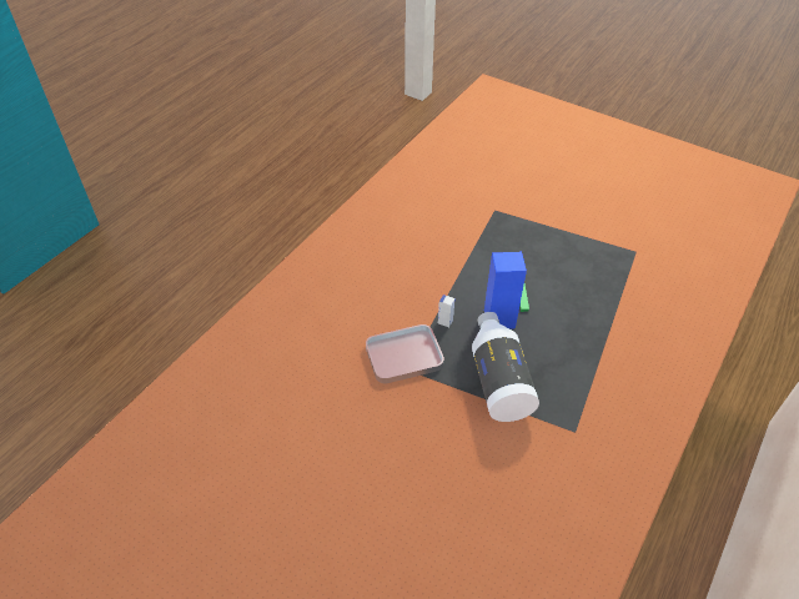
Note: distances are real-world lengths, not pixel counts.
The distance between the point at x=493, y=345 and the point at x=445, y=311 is 0.113 m.
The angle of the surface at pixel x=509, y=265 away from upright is 88 degrees.
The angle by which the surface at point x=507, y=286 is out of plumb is 0 degrees.
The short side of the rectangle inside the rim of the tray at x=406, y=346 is 0.076 m.
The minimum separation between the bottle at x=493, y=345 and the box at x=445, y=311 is 0.041 m.
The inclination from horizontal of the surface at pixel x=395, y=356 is 0 degrees.
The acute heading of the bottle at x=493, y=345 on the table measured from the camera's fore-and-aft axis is 9 degrees.
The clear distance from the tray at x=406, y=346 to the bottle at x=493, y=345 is 0.043 m.
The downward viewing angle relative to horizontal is 48 degrees.
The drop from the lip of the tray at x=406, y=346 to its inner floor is 0.011 m.
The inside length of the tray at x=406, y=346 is 0.098 m.
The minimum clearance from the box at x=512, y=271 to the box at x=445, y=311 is 0.051 m.
